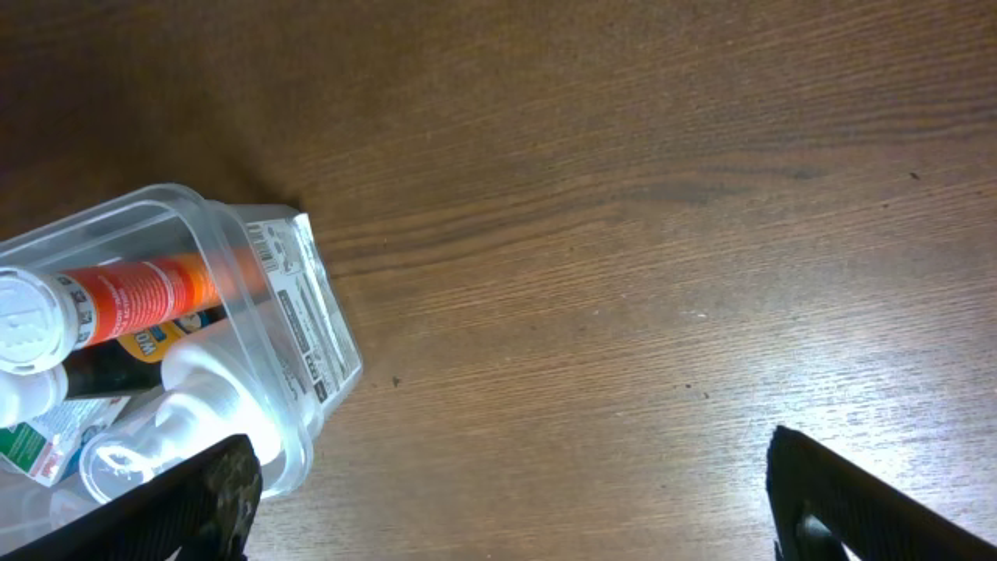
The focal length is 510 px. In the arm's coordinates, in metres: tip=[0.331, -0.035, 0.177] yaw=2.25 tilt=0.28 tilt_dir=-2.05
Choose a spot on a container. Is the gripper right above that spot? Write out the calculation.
Container: at (158, 223)
Where the gripper would land: (535, 283)
Gap right in the image ≈ -0.155 m
Gap up in the image ≈ 0.036 m
Image right, in the arm's axes = (cos(yaw), sin(yaw)) = (cos(2.25), sin(2.25)) = (-0.628, 0.778)
Image up, in the arm's axes = (-sin(yaw), cos(yaw)) = (-0.778, -0.628)
Move = gap right * image right + gap up * image up = -0.155 * (-0.628, 0.778) + 0.036 * (-0.778, -0.628) = (0.069, -0.143) m
New position = tip + move = (0.331, -0.035) + (0.069, -0.143) = (0.400, -0.178) m
Length of the move = sqrt(0.069^2 + (-0.143)^2) = 0.159 m
Lined up (within 0.02 m)? 0.159 >= 0.02, so no
